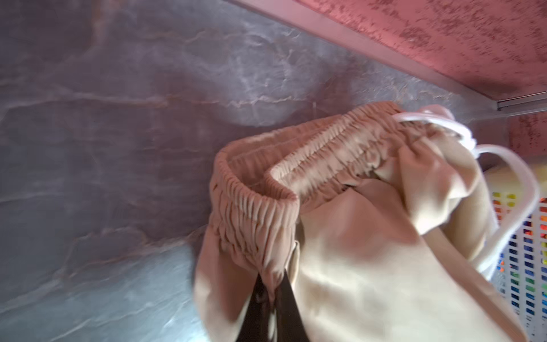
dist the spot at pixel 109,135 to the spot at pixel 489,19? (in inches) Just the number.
13.1
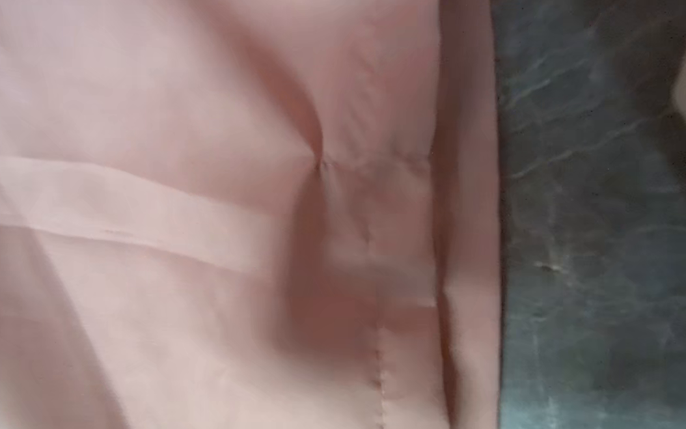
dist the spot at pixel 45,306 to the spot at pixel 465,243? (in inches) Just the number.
5.7
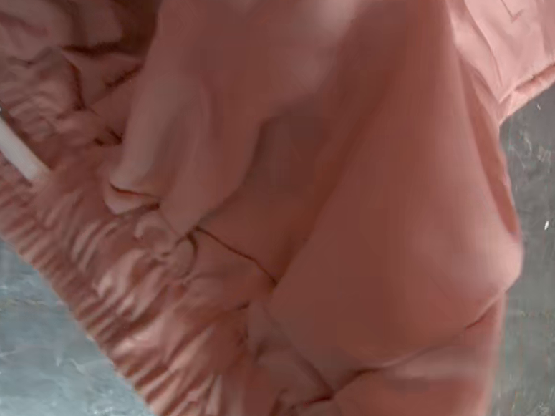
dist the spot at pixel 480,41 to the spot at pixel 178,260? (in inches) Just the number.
9.0
